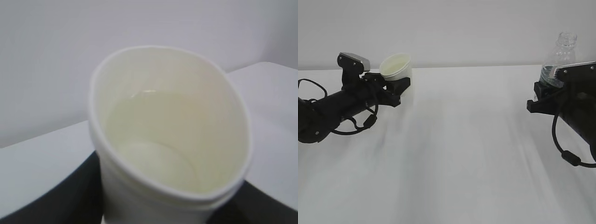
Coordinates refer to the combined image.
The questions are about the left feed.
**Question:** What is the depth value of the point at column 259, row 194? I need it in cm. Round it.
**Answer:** About 8 centimeters from the camera.

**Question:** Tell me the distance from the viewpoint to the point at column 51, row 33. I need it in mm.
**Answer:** Somewhere near 262 millimeters.

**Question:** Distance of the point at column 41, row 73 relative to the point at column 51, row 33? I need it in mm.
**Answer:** About 49 millimeters apart.

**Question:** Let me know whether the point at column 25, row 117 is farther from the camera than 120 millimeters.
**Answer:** yes

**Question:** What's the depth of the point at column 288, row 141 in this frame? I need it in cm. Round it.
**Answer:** Roughly 32 centimeters from the viewpoint.

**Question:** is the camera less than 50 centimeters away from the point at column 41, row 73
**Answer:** yes

